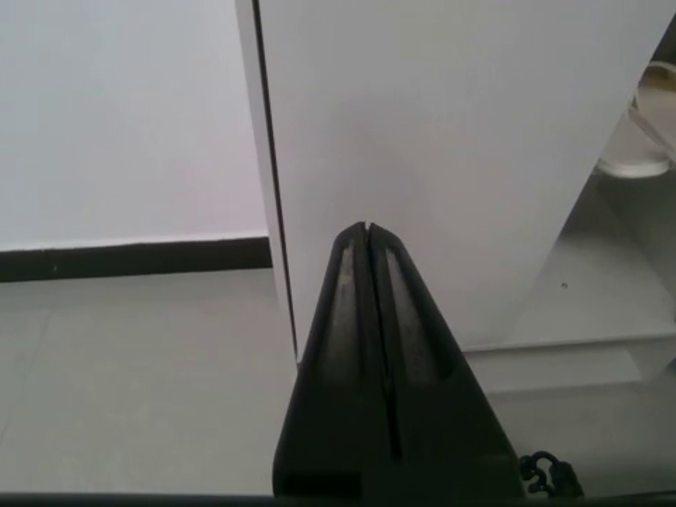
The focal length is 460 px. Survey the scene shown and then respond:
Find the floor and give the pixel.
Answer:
(78, 380)

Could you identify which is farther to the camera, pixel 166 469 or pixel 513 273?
pixel 166 469

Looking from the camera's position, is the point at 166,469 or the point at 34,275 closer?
the point at 166,469

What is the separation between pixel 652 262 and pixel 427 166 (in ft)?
1.338

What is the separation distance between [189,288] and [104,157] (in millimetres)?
212

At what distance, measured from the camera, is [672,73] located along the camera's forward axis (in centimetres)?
43.1

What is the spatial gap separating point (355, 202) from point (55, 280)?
552mm

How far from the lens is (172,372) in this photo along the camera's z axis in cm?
57.8

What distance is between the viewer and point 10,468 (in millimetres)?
505

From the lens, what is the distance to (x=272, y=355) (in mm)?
594

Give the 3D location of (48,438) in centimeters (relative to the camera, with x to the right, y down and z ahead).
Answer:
(-34.2, 21.8, 52.6)

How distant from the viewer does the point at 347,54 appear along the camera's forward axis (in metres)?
0.232

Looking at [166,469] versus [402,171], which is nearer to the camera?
[402,171]

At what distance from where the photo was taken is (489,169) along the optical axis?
29.4cm

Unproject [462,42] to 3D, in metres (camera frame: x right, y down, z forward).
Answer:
(0.063, -0.107, 0.233)

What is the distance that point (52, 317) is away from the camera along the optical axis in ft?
2.031

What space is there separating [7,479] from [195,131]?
44.4 centimetres

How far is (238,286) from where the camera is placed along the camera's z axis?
654mm
